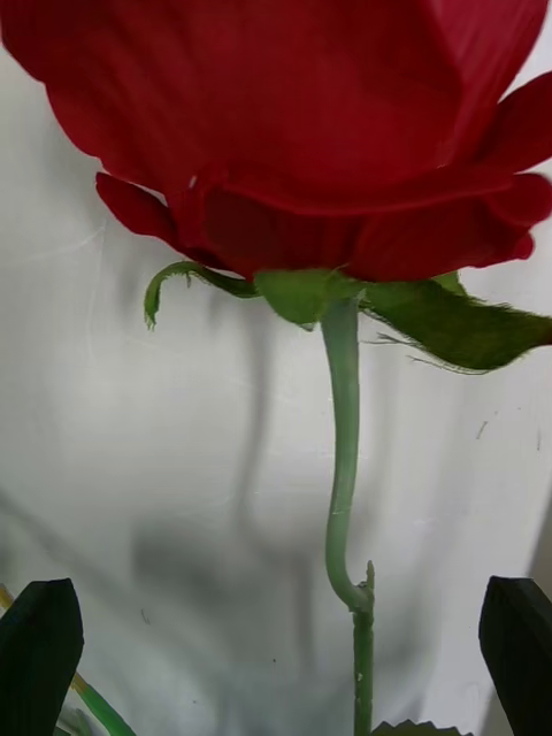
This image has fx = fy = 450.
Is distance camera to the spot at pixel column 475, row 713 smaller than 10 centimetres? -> No.
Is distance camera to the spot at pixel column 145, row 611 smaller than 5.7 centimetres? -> No.
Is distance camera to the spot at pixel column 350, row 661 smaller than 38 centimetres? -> Yes.
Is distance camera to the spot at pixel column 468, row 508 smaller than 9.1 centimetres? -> No.
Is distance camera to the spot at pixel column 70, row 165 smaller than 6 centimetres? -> No.
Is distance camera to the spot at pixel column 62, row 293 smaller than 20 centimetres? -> Yes.
